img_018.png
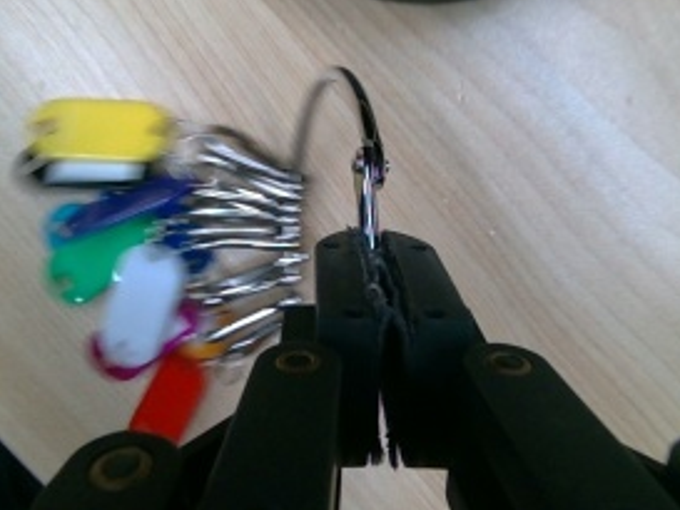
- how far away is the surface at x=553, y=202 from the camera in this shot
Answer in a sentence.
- As far as I can tell, the surface at x=553, y=202 is 193 millimeters from the camera.
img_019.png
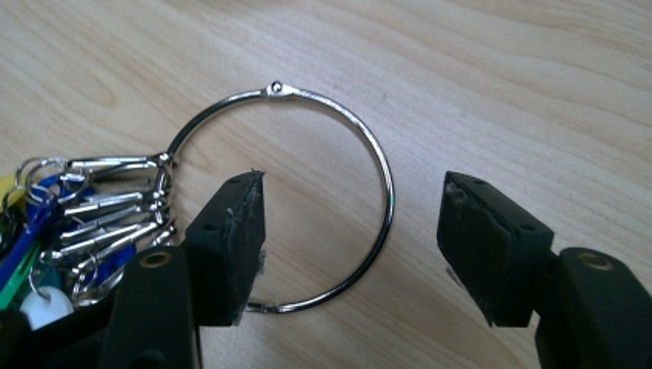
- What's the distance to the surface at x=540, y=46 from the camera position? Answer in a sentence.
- Relative to the camera, the surface at x=540, y=46 sits at a depth of 146 millimeters.
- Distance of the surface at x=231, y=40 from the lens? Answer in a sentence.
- The distance from the camera to the surface at x=231, y=40 is 142 millimeters.
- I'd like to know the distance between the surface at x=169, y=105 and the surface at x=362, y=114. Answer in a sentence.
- A string stretched from the surface at x=169, y=105 to the surface at x=362, y=114 would measure 79 millimeters.
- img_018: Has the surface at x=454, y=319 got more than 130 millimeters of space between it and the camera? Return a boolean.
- false
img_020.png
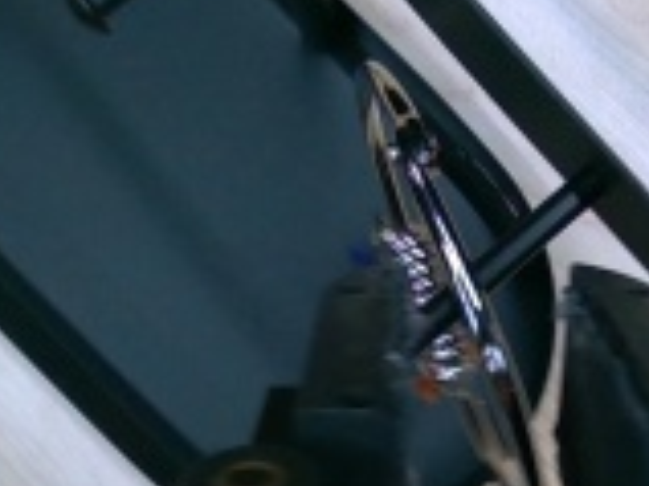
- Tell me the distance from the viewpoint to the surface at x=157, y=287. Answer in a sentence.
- As far as I can tell, the surface at x=157, y=287 is 324 millimeters from the camera.
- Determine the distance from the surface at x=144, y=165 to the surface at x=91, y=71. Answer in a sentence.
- The surface at x=91, y=71 lies at a distance from the surface at x=144, y=165 of about 38 millimeters.
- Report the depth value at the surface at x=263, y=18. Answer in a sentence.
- The surface at x=263, y=18 has a depth from the camera of 326 millimeters.
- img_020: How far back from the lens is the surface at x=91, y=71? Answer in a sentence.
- Seen from the camera, the surface at x=91, y=71 lies at a depth of 330 millimeters.
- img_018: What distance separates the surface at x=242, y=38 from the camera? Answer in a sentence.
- Along the camera's viewing axis, the surface at x=242, y=38 is 182 millimeters out.
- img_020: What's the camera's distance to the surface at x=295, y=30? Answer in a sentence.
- The depth at the surface at x=295, y=30 is 325 millimeters.
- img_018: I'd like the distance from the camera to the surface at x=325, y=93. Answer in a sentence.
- The camera sees the surface at x=325, y=93 at a depth of 185 millimeters.
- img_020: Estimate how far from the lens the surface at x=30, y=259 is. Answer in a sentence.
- The depth of the surface at x=30, y=259 is 328 millimeters.
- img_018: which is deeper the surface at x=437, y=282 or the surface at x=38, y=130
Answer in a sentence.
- Of the surface at x=437, y=282 and the surface at x=38, y=130, the one sitting further away is the surface at x=38, y=130.
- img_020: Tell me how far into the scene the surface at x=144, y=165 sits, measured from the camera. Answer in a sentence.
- The surface at x=144, y=165 is at a depth of 327 millimeters.
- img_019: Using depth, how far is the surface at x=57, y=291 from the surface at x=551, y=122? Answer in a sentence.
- The vector from the surface at x=57, y=291 to the surface at x=551, y=122 has a length of 192 millimeters.
